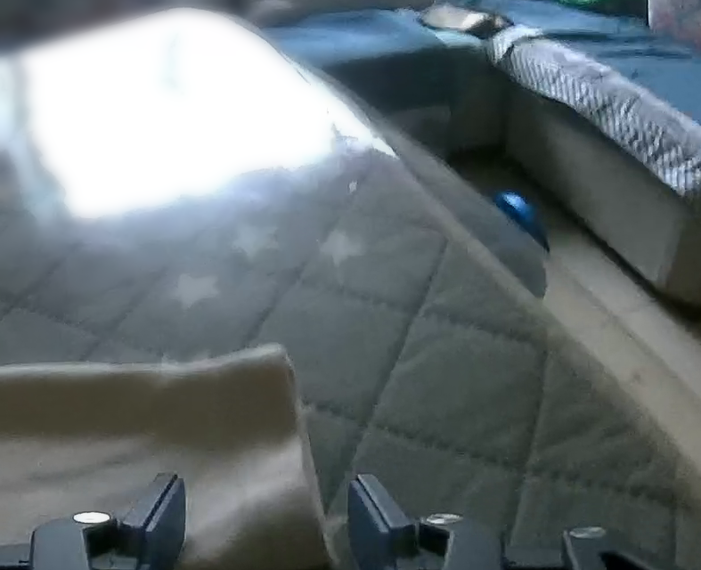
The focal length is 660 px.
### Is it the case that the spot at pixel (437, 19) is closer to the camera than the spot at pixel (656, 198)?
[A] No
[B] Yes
[A] No

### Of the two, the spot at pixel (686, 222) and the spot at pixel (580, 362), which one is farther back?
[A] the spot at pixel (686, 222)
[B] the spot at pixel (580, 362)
[A] the spot at pixel (686, 222)

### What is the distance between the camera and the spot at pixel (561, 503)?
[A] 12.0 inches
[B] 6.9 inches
[B] 6.9 inches

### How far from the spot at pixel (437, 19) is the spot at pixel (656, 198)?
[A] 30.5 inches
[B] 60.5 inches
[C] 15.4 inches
[A] 30.5 inches

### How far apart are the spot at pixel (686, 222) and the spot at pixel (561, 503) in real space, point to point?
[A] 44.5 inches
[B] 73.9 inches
[A] 44.5 inches

